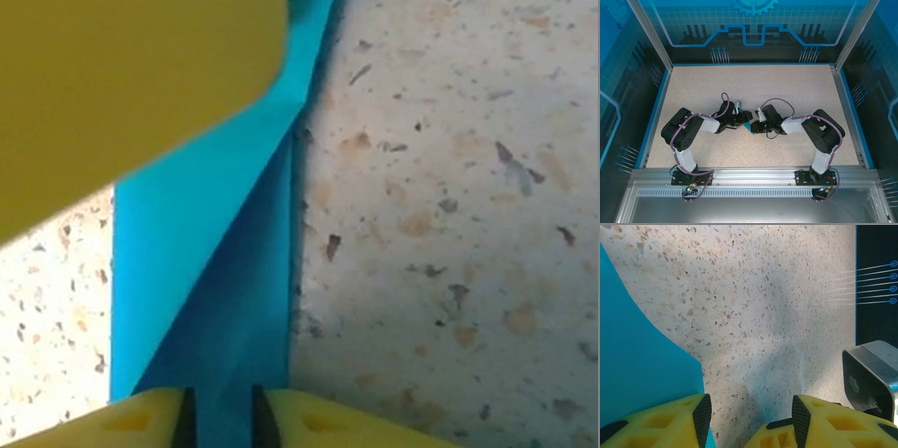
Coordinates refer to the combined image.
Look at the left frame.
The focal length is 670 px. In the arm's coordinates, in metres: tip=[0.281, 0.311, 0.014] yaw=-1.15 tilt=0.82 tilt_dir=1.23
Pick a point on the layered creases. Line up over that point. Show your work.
Layered creases: pixel (237, 184)
Where the gripper would land: (254, 410)
Gap right in the image ≈ -0.001 m
Gap up in the image ≈ 0.034 m
Image right, in the arm's axes = (cos(yaw), sin(yaw)) = (cos(-1.15), sin(-1.15)) = (0.408, -0.913)
Image up, in the arm's axes = (-sin(yaw), cos(yaw)) = (0.913, 0.408)
Move = gap right * image right + gap up * image up = -0.001 * (0.408, -0.913) + 0.034 * (0.913, 0.408) = (0.031, 0.015) m
Goal = tip + move = (0.281, 0.311) + (0.031, 0.015) = (0.312, 0.326) m
Length of the move = sqrt(0.031^2 + 0.015^2) = 0.034 m
Lined up before moving (within 0.02 m)? 0.034 >= 0.02, so no
